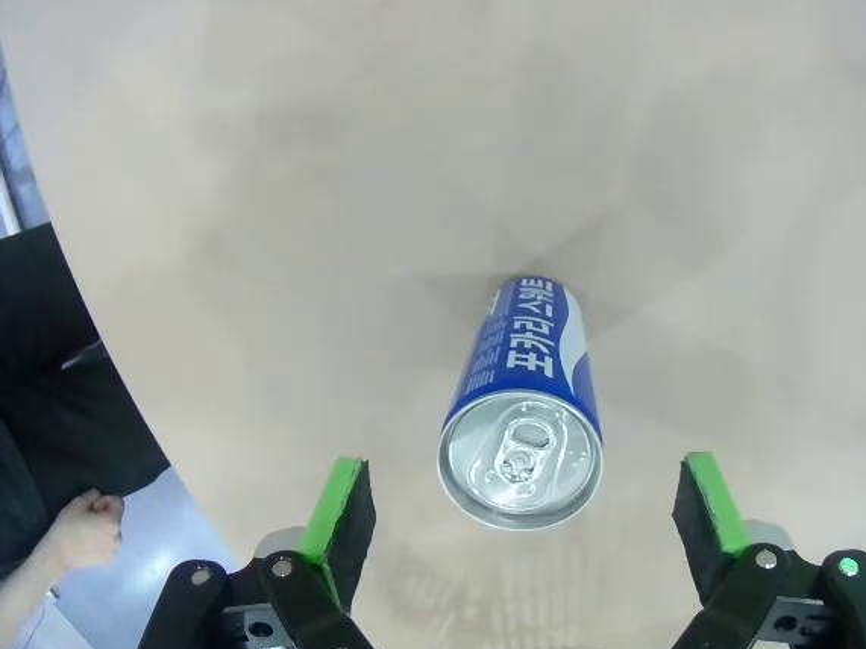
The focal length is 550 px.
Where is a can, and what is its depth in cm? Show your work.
Position in the image: (520, 445)
Edge pixels: (452, 402), (595, 402)
Size in pixels = 595 − 452 = 143 px
Physical size ≈ 4.4 cm
Distance = focal length × physical size / size in pixels = 550 × 4.4 / 143 = 16.9 cm
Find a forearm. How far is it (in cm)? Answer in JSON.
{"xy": [41, 567], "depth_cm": 43.8}
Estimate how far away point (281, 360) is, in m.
0.312
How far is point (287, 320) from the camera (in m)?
0.304
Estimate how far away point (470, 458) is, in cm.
16.6
